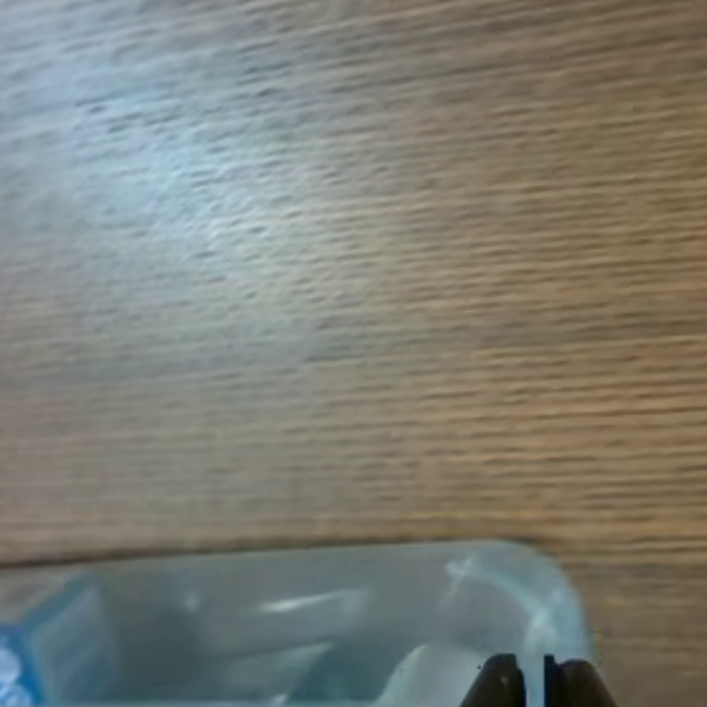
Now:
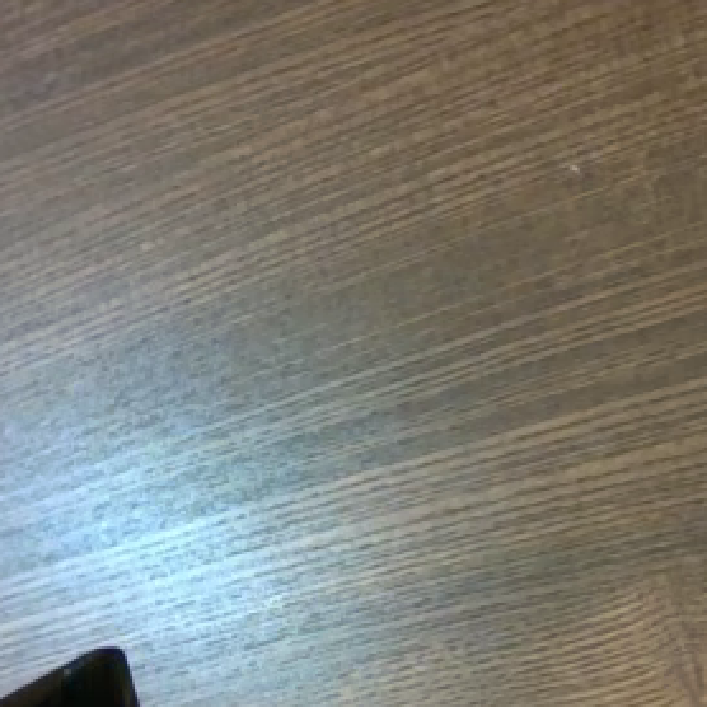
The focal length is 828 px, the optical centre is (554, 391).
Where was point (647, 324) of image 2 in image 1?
out of view
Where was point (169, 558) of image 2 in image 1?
out of view
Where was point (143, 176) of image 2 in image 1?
out of view
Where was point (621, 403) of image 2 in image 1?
out of view
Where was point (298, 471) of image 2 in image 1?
out of view
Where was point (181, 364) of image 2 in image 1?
out of view
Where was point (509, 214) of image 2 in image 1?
out of view
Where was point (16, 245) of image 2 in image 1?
out of view
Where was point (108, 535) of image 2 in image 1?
out of view
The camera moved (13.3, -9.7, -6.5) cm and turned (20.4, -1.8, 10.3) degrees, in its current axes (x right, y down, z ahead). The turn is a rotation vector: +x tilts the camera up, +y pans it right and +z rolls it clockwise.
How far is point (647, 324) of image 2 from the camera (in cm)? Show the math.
Match in image 1: out of view, so can't triangulate
Depth by eye ≈ 20.5 cm
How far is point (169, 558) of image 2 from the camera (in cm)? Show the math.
Match in image 1: out of view, so can't triangulate
Depth by eye ≈ 23.0 cm
